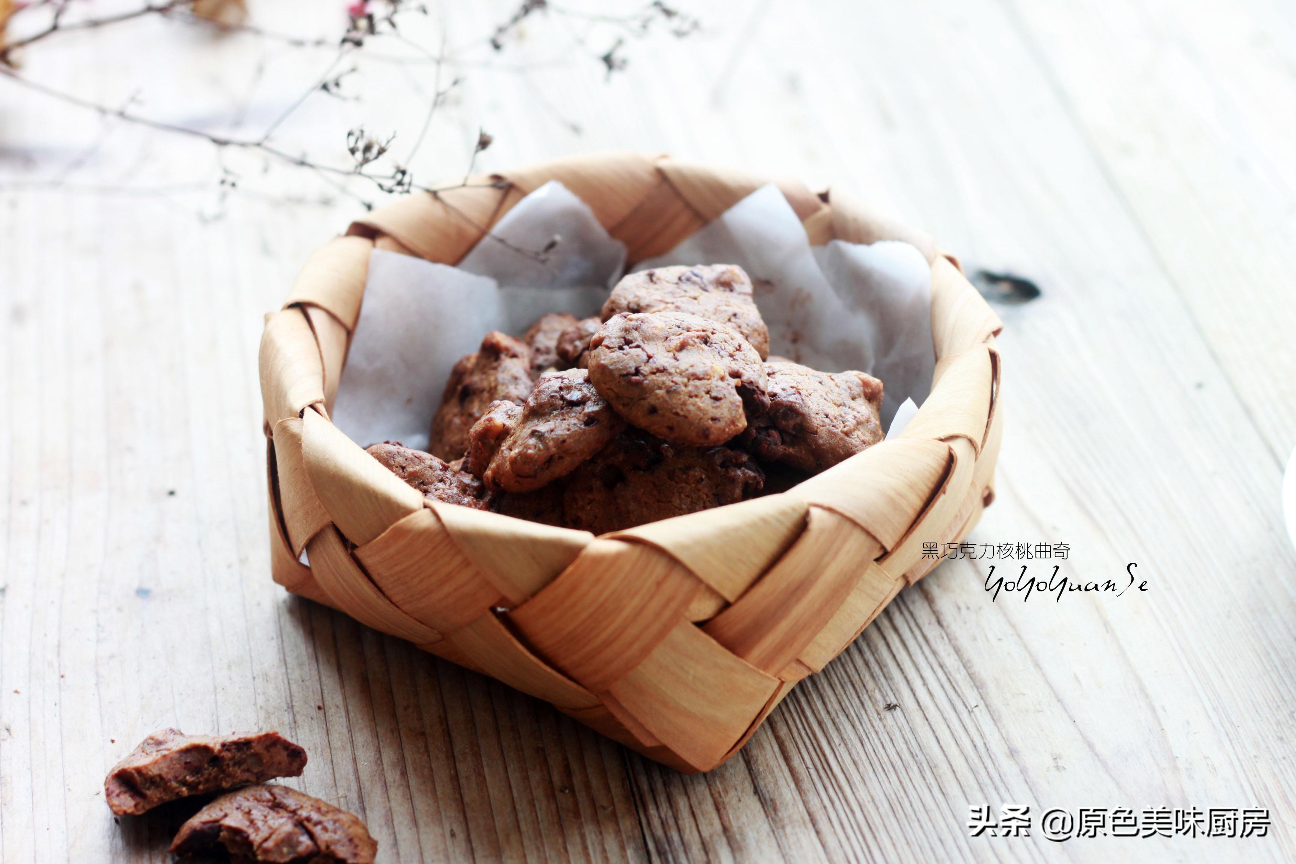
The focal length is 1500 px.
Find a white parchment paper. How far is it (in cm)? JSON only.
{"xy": [582, 276], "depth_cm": 45.8}
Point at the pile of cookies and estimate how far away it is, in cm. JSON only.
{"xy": [636, 412], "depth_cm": 35.0}
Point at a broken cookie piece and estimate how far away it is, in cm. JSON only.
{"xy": [197, 766], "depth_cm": 35.2}
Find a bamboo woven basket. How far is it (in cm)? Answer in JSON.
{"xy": [650, 584], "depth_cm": 32.4}
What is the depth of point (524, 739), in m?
0.376
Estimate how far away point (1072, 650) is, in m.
0.393
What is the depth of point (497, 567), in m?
0.327
